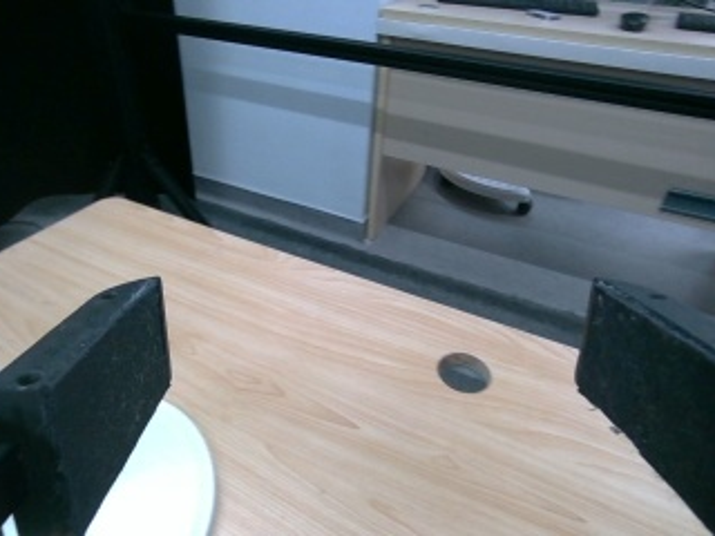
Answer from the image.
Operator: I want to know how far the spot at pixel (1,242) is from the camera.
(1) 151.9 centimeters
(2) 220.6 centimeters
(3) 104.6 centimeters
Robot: 1
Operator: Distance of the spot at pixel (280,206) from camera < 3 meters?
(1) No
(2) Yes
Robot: 2
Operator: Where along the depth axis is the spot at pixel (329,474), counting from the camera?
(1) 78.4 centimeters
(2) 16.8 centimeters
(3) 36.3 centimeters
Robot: 3
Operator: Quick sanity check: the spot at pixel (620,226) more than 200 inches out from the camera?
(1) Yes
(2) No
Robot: 2
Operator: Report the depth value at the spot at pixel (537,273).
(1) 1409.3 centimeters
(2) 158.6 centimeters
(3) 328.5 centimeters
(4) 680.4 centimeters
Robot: 2
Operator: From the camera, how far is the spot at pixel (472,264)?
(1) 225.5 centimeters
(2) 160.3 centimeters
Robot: 2
